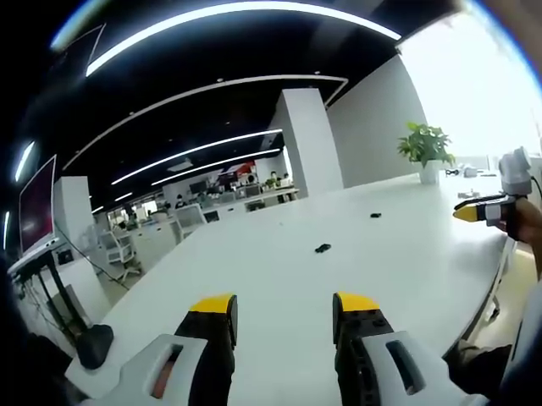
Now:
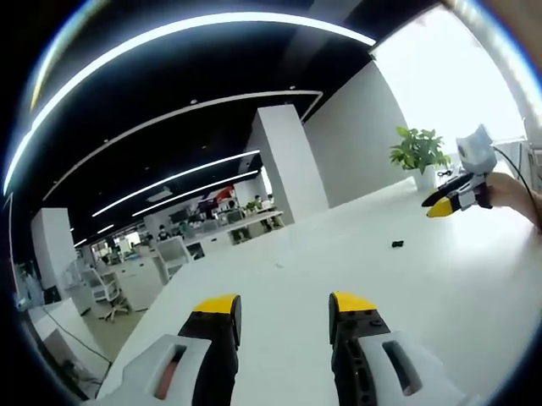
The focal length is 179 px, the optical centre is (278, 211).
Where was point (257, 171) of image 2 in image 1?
[279, 149]
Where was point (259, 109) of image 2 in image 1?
[284, 90]
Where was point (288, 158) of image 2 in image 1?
[310, 140]
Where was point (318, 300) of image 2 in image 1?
[320, 273]
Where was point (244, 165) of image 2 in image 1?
[266, 142]
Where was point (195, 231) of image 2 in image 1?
[213, 201]
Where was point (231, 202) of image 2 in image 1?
[251, 177]
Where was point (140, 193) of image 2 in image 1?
[160, 163]
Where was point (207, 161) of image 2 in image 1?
[229, 136]
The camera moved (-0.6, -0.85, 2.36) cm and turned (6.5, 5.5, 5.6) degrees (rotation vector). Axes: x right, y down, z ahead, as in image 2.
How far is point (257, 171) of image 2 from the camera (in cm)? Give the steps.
In image 1: (279, 149)
Lens distortion: small
Without the rotation = (279, 149) rotated by (-6.5, -5.5, -5.6) degrees = (257, 172)
Shift in y = 172 − 171 = 1 px, too small to triangulate
Depth ≈ 519.0 cm
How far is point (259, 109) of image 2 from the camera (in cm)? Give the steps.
In image 1: (284, 90)
Lens distortion: too large to triangulate
Depth ≈ 319.6 cm
